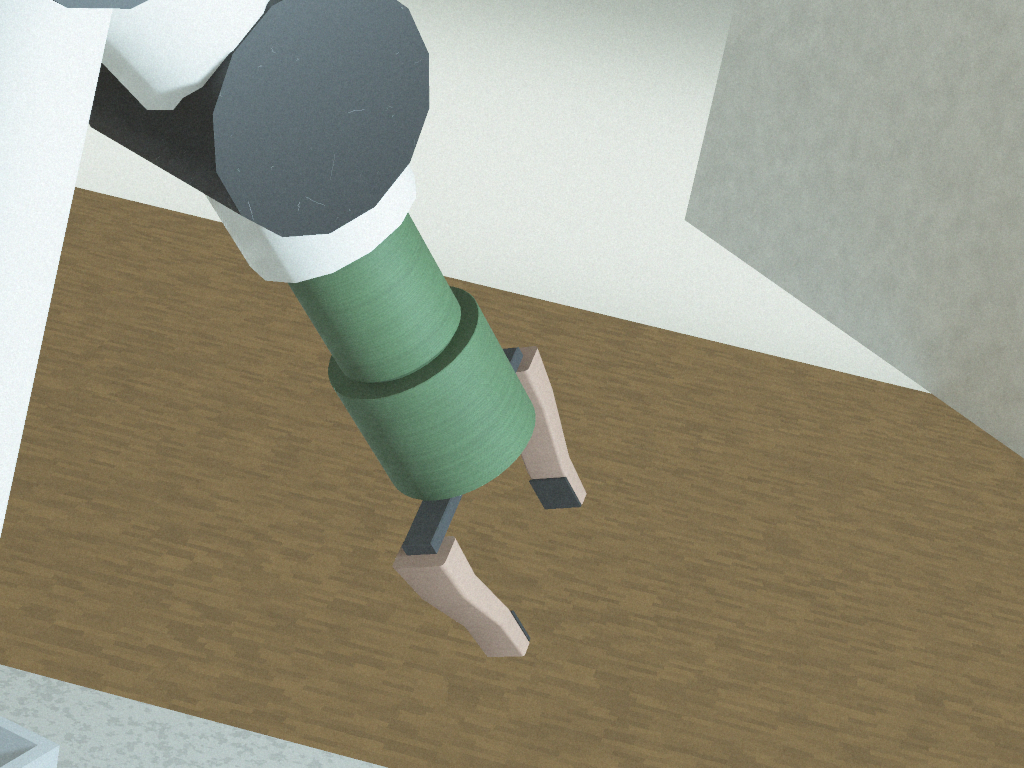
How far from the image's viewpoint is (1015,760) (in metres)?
3.539

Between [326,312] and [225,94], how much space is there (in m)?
0.123

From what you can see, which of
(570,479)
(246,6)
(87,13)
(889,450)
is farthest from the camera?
(889,450)

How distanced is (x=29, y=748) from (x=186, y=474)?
2827 millimetres

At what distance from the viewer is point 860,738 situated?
3504 millimetres

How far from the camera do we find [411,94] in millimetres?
707

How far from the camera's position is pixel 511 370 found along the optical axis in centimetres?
80.4

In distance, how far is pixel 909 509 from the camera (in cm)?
453.7

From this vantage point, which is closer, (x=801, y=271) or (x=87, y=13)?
(x=87, y=13)

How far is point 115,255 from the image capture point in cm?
509.2

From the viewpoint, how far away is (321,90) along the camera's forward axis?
680 millimetres

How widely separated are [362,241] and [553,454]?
0.186 m

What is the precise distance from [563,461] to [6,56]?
374mm

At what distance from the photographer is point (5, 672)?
137.1cm

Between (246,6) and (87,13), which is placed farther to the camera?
(246,6)

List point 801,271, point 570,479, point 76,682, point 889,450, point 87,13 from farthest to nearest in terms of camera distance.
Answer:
point 801,271 → point 889,450 → point 76,682 → point 570,479 → point 87,13

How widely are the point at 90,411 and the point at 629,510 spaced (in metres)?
1.133

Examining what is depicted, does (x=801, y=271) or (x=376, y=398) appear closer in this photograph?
(x=376, y=398)

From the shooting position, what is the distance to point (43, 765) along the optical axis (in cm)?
115.9

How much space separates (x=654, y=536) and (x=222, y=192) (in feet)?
11.468

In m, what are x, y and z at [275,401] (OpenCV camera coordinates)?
(-0.515, 0.038, 4.406)

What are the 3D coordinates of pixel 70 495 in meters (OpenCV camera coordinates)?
(-0.826, 0.209, 3.786)

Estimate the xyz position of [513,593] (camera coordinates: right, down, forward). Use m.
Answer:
(0.003, 0.390, 3.764)
